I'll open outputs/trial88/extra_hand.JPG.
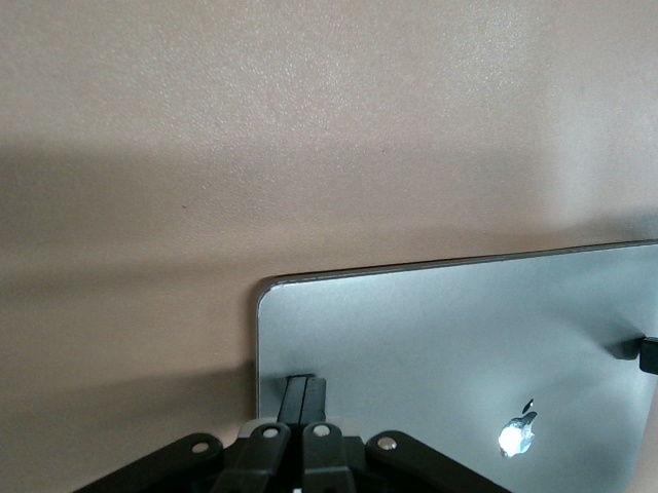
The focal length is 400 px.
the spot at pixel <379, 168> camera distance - 163 mm
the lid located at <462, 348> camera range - 203 mm
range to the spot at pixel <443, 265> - 186 mm
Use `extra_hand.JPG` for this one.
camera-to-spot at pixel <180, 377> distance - 149 mm
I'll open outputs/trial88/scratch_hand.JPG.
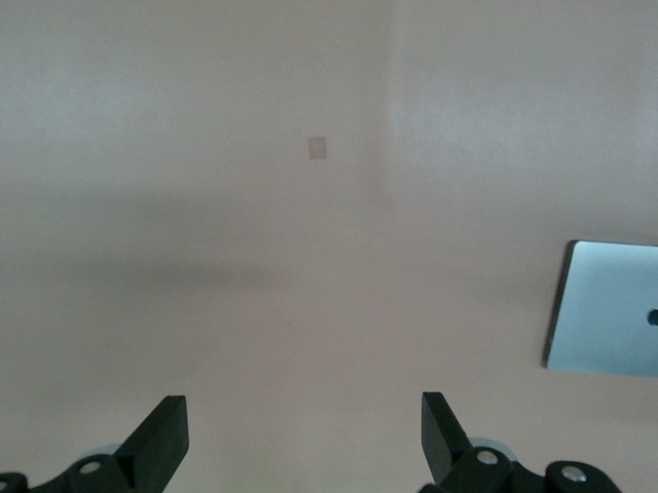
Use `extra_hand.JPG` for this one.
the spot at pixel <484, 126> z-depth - 181 mm
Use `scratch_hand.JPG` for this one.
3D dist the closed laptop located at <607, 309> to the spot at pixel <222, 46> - 667 mm
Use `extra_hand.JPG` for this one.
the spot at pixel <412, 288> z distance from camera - 179 mm
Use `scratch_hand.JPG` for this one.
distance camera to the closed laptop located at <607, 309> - 602 mm
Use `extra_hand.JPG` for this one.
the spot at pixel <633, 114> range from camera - 223 mm
